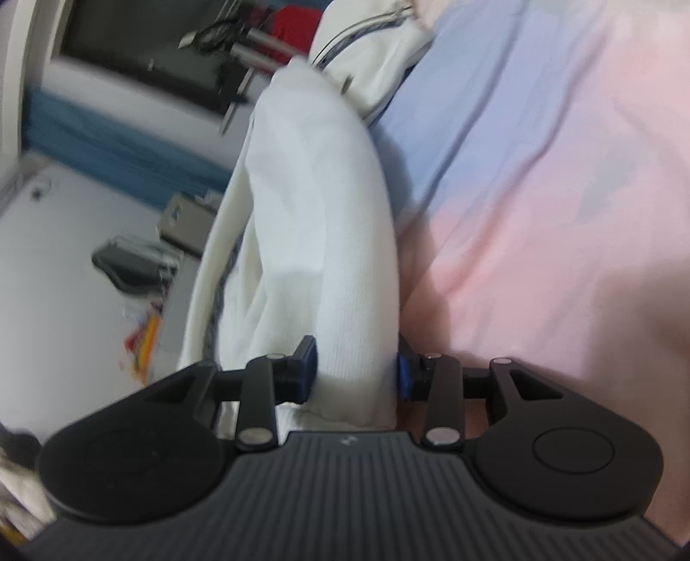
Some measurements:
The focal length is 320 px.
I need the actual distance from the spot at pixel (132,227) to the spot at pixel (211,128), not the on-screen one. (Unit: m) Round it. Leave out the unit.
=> 0.90
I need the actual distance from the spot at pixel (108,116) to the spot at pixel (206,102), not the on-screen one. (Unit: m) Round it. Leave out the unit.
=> 0.76
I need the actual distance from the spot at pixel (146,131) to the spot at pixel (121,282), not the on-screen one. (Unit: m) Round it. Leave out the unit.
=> 1.03
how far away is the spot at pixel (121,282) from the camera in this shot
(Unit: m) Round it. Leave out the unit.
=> 1.62
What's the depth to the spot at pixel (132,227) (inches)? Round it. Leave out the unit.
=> 74
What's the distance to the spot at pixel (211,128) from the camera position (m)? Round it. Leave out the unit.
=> 1.82
